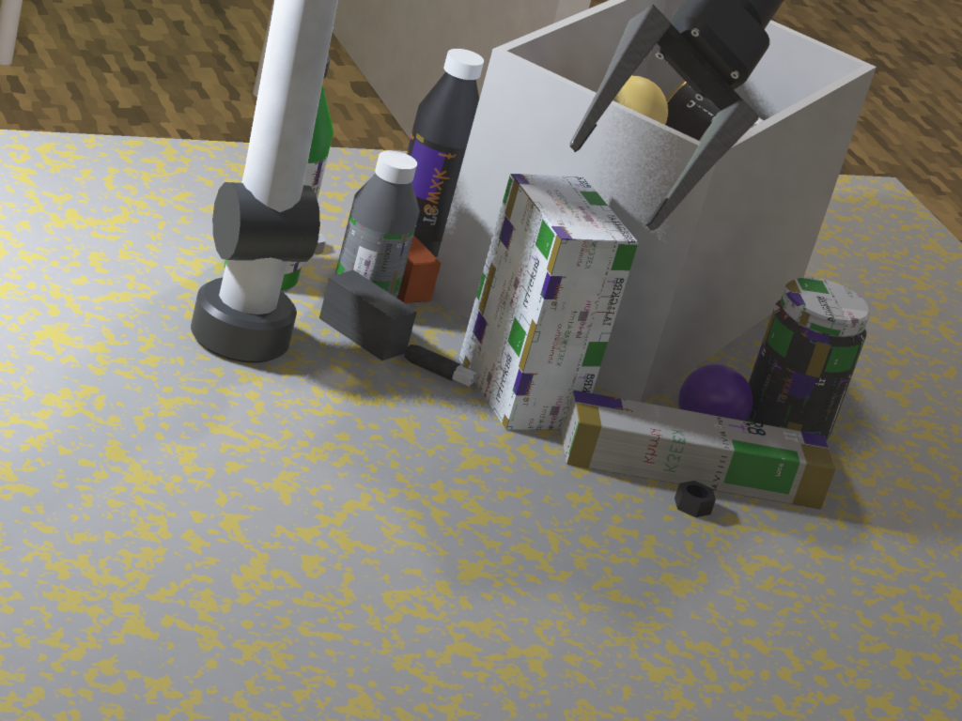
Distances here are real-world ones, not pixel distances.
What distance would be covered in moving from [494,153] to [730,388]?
0.258 metres

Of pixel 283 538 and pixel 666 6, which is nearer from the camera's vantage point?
pixel 283 538

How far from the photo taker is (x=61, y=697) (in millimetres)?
1544

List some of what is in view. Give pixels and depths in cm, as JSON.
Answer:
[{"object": "box", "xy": [696, 450], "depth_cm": 192.0}, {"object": "bottle", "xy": [382, 223], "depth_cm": 199.9}]

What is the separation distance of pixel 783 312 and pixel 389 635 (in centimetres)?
48.0

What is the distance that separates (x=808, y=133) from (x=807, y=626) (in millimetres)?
458

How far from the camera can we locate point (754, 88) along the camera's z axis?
2216 mm

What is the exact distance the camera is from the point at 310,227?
6.234 feet

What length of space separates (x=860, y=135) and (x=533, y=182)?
2412mm

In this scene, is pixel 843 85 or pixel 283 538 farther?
pixel 843 85

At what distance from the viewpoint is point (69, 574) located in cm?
165.2

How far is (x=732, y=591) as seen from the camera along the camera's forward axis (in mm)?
1824

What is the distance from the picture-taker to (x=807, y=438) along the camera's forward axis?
1.965m

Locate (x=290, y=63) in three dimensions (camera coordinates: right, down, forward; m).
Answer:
(-0.134, -0.210, 1.844)

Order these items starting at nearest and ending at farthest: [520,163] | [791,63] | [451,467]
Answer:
[451,467] → [520,163] → [791,63]

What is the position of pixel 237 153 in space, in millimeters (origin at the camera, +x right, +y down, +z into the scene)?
(-209, -177, 2238)

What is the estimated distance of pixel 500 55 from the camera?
1989 mm

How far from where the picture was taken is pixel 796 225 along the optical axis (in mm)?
2168
